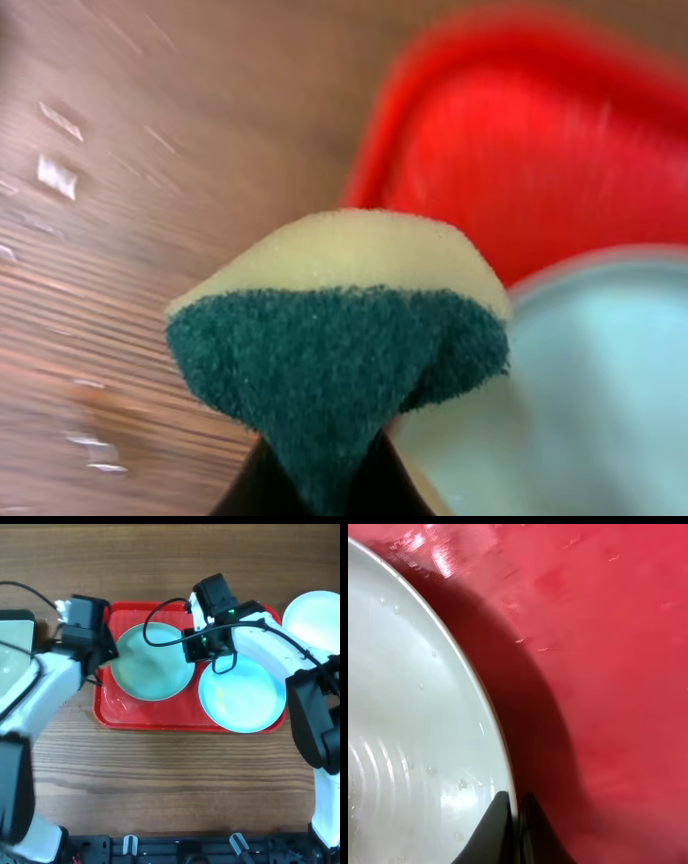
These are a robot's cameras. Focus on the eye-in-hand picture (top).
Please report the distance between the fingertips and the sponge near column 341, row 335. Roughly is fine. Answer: Approximately 4 cm.
